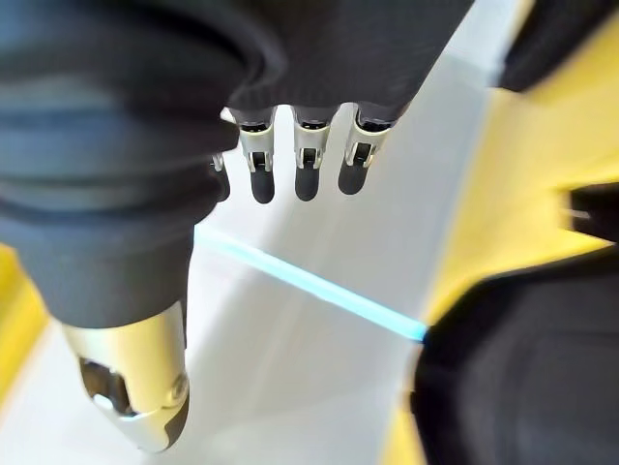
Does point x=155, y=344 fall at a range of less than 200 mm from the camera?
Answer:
yes
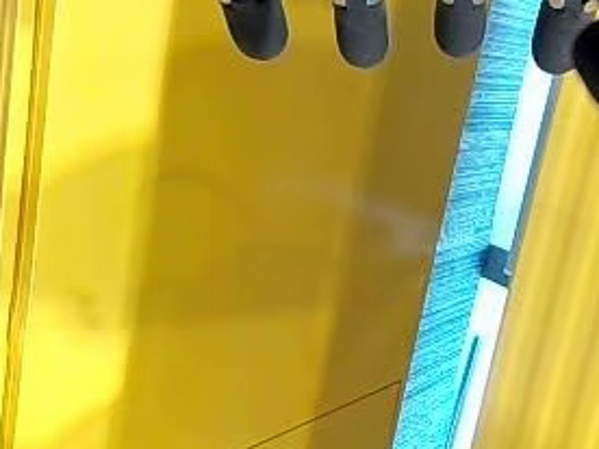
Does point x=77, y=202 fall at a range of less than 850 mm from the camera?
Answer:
yes
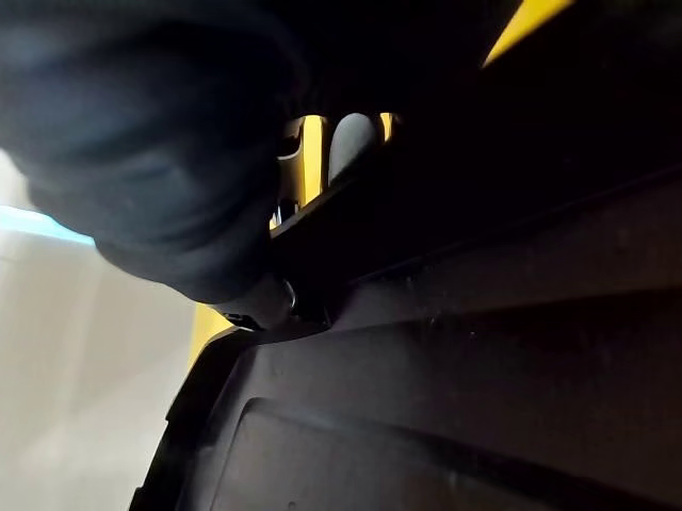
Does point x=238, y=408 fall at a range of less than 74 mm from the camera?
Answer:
no
